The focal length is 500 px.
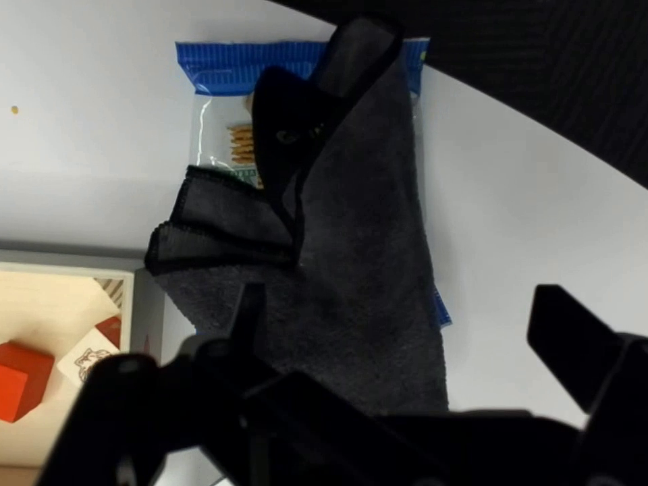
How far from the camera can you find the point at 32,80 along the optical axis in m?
0.280

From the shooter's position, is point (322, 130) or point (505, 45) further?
point (505, 45)

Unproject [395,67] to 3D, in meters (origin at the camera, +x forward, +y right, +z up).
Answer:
(0.257, 0.036, 0.090)

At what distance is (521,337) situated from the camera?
0.308 metres

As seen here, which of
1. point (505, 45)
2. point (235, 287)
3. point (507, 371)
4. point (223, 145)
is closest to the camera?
point (235, 287)

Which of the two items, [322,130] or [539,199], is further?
[539,199]

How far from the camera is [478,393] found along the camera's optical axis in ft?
1.009

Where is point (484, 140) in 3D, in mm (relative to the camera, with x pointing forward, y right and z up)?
(299, 95, 61)

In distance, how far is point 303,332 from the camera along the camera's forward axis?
0.769 feet

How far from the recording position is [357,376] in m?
0.231

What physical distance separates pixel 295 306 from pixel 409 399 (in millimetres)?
70

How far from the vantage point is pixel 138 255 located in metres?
0.289

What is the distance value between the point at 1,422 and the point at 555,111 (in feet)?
3.665

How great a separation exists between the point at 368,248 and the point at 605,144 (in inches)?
41.28

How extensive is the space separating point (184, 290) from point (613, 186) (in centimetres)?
25.8

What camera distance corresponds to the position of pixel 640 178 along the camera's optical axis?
1102mm

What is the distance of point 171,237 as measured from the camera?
0.255m

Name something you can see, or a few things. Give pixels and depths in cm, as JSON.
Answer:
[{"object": "snack packet", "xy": [231, 74], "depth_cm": 26.9}, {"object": "black towel", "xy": [353, 250], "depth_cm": 24.6}]
